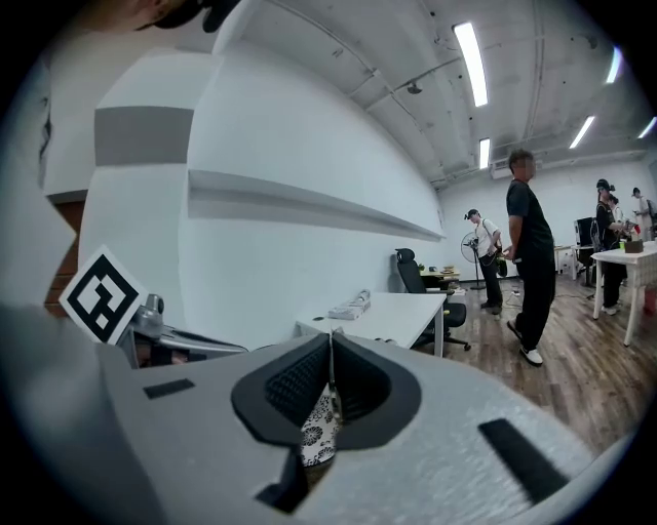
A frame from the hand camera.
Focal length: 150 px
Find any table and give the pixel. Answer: [395, 314]
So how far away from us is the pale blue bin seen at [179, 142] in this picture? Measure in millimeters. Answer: I can't answer that: there isn't a pale blue bin in the photo.
